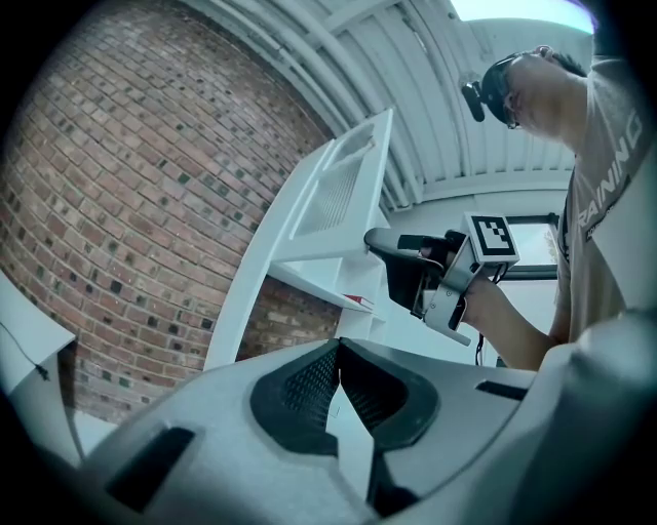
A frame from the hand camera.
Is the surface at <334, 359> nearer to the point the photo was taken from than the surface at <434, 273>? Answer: Yes
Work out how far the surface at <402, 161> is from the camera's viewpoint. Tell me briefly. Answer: Estimated at 111.9 cm.
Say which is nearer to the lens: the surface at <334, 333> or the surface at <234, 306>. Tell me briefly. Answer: The nearer one is the surface at <234, 306>.
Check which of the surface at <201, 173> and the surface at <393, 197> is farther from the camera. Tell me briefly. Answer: The surface at <393, 197> sits farther back.
